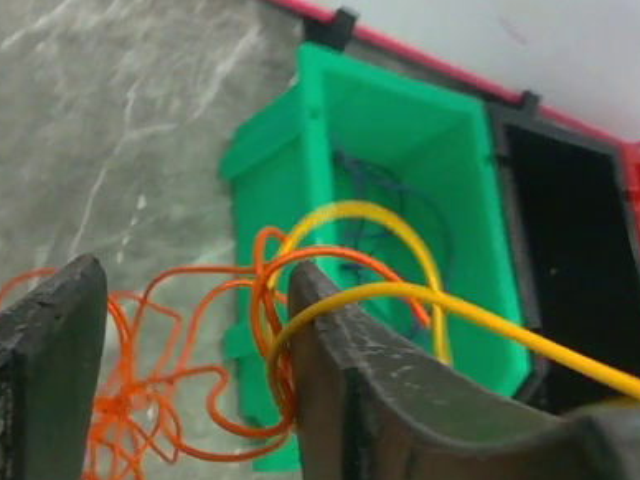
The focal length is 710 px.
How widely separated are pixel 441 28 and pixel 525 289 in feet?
0.585

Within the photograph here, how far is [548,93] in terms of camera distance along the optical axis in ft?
1.630

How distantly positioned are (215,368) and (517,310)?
14.5 centimetres

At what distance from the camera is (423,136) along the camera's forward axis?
39.5 cm

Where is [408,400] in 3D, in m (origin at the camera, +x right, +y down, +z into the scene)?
(0.009, 0.018, 0.082)

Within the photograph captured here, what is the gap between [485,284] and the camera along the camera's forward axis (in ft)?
1.185

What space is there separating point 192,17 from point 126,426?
221 millimetres

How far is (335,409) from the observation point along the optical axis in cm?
8.9

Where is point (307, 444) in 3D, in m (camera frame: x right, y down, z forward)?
(-0.002, 0.033, 0.119)

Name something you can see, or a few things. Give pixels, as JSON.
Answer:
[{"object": "yellow cable", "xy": [502, 324]}]

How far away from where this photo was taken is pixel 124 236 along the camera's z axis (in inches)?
12.80

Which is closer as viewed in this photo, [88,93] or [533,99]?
[88,93]

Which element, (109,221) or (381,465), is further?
(109,221)

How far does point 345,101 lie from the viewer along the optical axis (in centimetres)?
35.2

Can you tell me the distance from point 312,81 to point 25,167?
0.134m

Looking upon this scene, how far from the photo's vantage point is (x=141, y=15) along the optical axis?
366 millimetres

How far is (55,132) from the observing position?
0.317 metres

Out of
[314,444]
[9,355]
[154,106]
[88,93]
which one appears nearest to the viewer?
[9,355]
